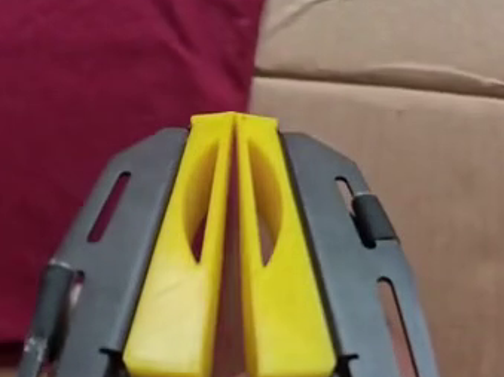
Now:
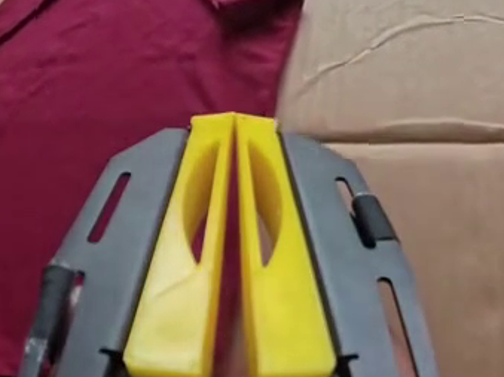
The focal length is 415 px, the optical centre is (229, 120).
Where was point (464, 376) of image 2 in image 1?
[461, 331]
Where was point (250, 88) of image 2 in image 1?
[227, 15]
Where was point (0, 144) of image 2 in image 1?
out of view
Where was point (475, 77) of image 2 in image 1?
[466, 30]
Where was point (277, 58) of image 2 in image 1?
out of view
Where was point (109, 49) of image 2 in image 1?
out of view
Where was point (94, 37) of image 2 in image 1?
out of view
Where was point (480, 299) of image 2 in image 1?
[475, 253]
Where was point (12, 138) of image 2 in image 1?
out of view
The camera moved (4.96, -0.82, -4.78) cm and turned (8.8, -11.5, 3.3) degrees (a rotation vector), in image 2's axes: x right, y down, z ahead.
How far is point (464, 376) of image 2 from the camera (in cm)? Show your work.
In image 1: (461, 331)
Lens distortion: too large to triangulate
Depth by eye ≈ 22.3 cm
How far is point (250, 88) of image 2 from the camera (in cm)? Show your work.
In image 1: (227, 15)
Lens distortion: small
With the camera's turn undone = (227, 15) rotated by (-8.8, 11.5, -3.3) degrees = (306, 78)
Disparity in x = 306 - 250 = 56 px
Pixels from centre = 306 - 229 = 77 px
Depth = (focal length * move right - pixels from centre * move ahead) / disparity = (415 * 4.96 - 77 * (-4.78)) / 56 = (2058.4 - (-368.06)) / 56 = 2426.46 / 56 = 43.3 cm
